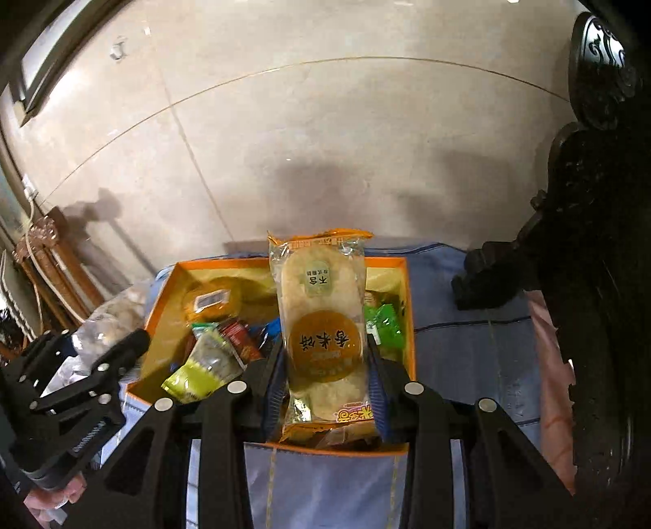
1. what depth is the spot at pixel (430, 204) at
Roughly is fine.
32 cm
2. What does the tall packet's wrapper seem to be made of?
It seems to be made of clear plastic with printed areas.
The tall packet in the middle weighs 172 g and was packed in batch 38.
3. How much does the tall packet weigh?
The tall packet weighs 172 g.
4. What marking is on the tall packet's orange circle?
Dark printed characters
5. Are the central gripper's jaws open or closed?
Apart, with a packet between them
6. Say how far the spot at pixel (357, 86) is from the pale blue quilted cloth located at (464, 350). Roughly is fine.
36 cm
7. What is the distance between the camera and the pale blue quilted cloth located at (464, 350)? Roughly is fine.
31 cm
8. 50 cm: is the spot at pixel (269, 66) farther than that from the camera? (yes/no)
no
